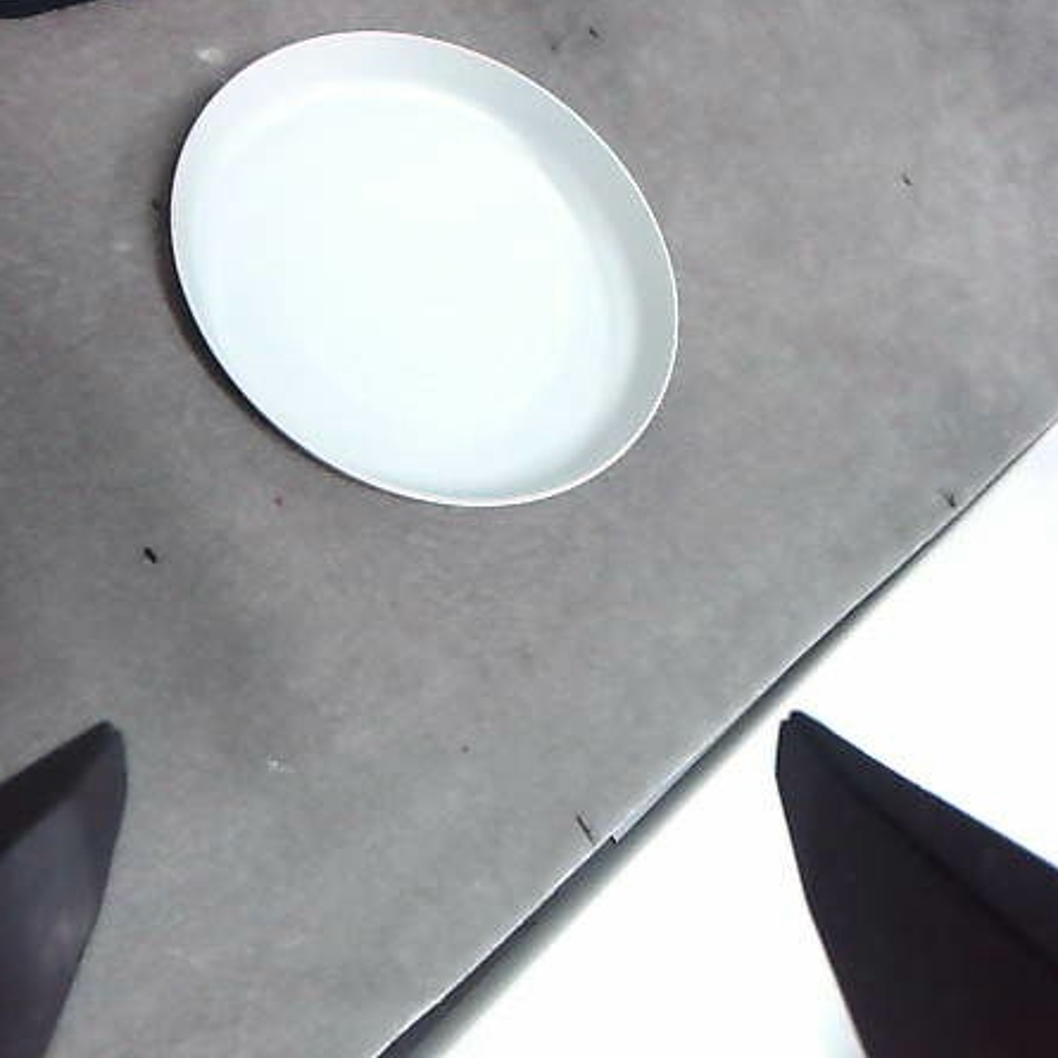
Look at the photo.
the plate width (real) = 0.189 m
